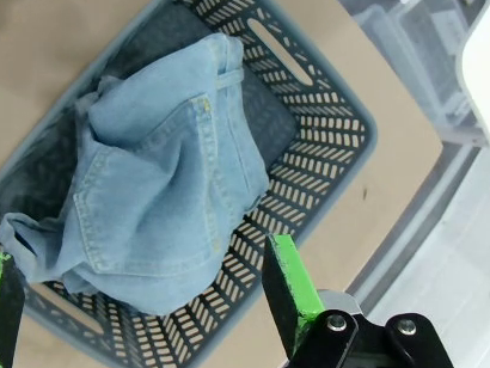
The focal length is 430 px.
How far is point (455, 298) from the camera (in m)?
1.330
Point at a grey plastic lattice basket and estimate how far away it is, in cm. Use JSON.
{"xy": [155, 349], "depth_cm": 36.7}
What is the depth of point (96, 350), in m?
0.300
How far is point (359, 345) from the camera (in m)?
0.091
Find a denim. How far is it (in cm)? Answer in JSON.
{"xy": [171, 170], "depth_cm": 30.8}
